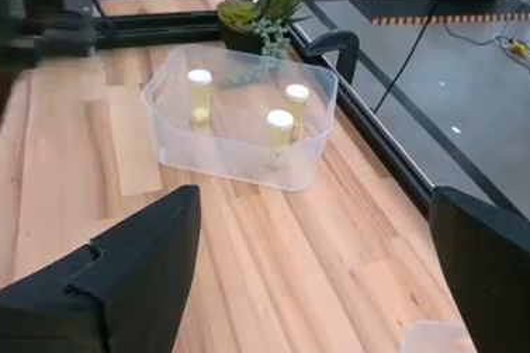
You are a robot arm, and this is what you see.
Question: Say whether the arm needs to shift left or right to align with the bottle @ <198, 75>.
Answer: Left

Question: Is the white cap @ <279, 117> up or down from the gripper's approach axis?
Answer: Down

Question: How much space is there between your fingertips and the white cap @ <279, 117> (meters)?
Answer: Approximately 0.374 m

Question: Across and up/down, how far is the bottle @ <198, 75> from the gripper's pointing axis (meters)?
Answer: Left by 0.105 m / down by 0.079 m

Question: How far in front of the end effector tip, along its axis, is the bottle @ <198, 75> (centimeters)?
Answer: Approximately 42.5 cm

